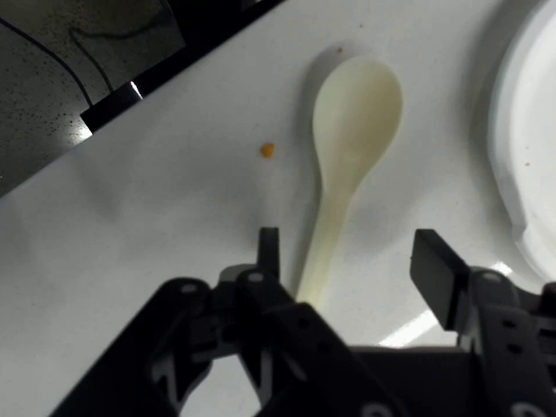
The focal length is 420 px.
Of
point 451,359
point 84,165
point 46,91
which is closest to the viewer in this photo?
point 451,359

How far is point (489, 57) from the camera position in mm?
177

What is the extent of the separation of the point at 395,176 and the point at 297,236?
0.048 m

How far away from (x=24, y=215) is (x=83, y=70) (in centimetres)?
93.0

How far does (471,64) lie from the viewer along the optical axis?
177mm

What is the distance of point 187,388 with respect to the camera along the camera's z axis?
4.39 inches

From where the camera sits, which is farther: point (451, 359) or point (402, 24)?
point (402, 24)

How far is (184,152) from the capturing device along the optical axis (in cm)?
16.9

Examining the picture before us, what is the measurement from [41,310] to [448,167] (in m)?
0.179

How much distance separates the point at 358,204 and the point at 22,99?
1.028 metres

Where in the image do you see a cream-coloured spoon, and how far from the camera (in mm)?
[357,116], 172 mm

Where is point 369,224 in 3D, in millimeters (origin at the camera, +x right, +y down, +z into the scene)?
(39, 7, 180)

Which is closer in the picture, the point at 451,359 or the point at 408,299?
the point at 451,359

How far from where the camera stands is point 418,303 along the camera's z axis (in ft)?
0.612

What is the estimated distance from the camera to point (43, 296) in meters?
0.171

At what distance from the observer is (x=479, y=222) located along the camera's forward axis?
0.185 metres

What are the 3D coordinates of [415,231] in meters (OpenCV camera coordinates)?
(0.055, 0.009, 0.171)

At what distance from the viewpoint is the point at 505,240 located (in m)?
0.187
